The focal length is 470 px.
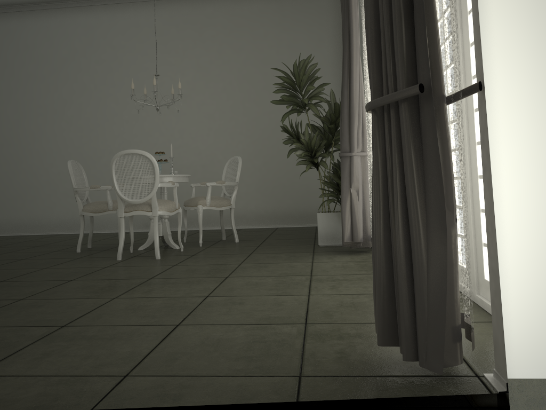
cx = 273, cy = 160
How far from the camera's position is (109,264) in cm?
432

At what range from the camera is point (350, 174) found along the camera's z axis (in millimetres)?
4396

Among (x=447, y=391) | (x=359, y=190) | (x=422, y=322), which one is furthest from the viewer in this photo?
(x=359, y=190)

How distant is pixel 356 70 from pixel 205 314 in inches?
96.7

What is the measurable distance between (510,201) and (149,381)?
4.45 ft

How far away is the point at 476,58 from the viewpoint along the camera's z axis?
1569 mm

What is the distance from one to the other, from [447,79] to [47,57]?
805 centimetres

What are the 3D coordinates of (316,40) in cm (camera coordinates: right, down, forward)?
(72, -197, 771)

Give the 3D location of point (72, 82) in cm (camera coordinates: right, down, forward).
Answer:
(-345, -134, 810)

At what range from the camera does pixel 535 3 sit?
1.58m

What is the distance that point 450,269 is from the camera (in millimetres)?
1571

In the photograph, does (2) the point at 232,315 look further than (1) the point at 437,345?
Yes

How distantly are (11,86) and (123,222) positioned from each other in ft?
16.7

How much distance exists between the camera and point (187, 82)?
25.9 feet

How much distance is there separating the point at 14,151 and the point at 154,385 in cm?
778

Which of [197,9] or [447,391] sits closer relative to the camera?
[447,391]

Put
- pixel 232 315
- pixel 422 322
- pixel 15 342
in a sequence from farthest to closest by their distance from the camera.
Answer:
pixel 232 315 > pixel 15 342 > pixel 422 322

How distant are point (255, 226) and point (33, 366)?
19.3 feet

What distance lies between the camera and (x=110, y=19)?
809cm

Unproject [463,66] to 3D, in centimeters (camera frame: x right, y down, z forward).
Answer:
(102, -50, 252)

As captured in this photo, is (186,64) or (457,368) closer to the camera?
(457,368)

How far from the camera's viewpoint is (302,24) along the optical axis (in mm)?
7747

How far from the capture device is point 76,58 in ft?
26.6
